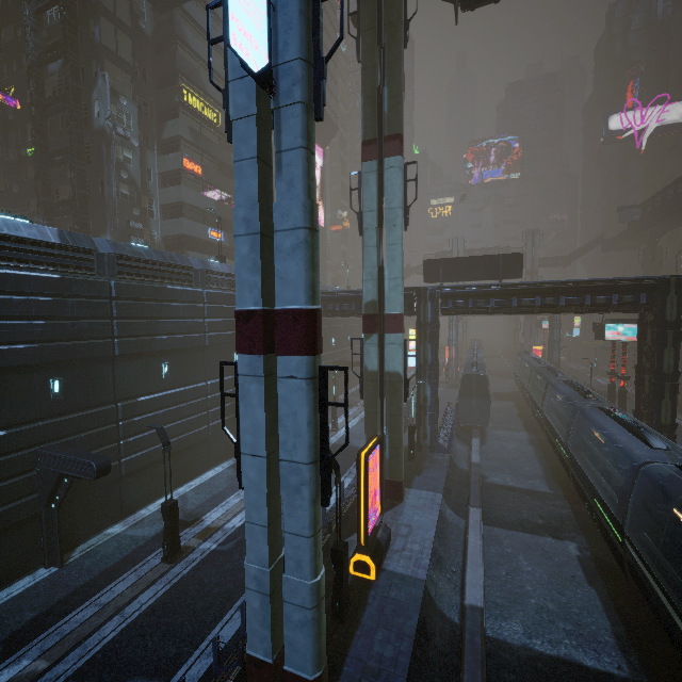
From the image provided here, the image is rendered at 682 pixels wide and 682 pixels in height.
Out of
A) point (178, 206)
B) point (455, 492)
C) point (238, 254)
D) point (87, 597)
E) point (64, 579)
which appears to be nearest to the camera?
point (238, 254)

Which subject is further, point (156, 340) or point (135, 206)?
point (135, 206)

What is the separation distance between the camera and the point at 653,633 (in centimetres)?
1186

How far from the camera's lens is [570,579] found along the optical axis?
1435cm

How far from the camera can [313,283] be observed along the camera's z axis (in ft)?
25.7

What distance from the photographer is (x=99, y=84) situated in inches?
1049

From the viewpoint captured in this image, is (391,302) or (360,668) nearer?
(360,668)

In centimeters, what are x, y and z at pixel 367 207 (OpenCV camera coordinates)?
(138, -705, 1798)

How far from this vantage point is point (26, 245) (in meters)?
13.6

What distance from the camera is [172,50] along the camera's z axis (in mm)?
31938

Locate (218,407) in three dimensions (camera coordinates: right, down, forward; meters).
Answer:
(-8.35, 4.56, 23.33)

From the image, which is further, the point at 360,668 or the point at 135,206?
the point at 135,206

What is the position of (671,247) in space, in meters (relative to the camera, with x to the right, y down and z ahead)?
(69.92, -19.70, 72.06)

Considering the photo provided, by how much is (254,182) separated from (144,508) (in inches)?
719

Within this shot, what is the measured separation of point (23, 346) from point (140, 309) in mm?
5229

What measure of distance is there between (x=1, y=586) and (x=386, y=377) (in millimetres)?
17763

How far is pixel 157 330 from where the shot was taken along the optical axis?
1869cm

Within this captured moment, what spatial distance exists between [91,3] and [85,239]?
24.8m

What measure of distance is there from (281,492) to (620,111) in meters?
100

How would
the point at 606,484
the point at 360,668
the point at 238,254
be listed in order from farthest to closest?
the point at 606,484, the point at 360,668, the point at 238,254

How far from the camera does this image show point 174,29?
31062mm

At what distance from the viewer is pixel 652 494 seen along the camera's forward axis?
11.7 meters

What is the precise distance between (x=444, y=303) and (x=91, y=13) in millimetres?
35179
